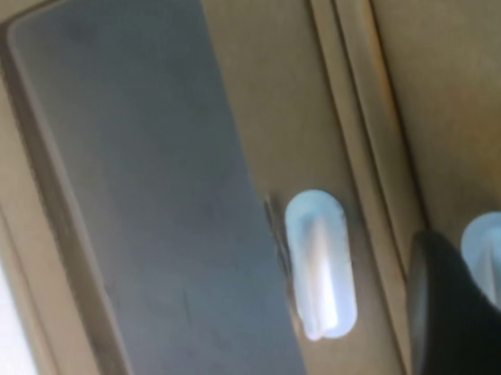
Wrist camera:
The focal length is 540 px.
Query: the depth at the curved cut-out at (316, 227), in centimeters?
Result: About 13.1 cm.
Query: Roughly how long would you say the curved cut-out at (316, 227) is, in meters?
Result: About 0.038 m.
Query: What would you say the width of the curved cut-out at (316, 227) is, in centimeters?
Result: About 1.5 cm.
